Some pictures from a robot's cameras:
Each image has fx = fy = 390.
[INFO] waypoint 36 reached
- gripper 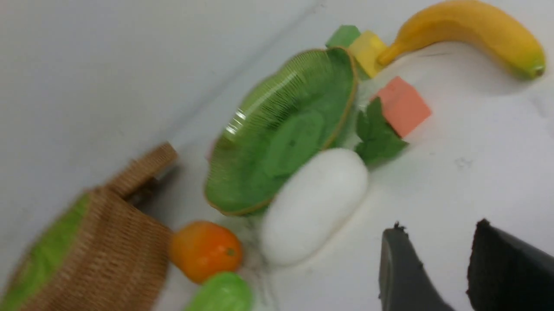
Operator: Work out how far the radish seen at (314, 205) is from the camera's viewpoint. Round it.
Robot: 0.34m
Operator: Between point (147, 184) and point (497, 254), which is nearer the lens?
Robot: point (497, 254)
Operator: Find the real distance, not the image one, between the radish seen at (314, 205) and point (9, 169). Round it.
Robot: 0.91m
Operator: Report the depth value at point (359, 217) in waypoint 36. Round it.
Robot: 0.35m
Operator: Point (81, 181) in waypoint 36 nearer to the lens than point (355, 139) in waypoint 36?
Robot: no
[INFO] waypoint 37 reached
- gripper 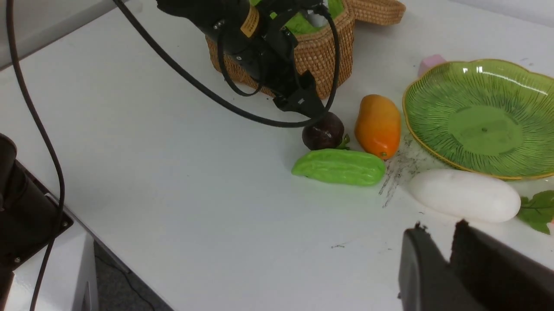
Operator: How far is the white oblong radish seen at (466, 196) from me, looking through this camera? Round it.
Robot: 0.48m
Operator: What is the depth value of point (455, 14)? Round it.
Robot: 0.82m
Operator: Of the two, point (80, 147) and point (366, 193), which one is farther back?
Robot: point (80, 147)
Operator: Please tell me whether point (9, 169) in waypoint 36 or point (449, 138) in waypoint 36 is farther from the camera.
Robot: point (9, 169) in waypoint 36
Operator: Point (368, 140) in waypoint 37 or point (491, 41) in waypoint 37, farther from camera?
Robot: point (491, 41) in waypoint 37
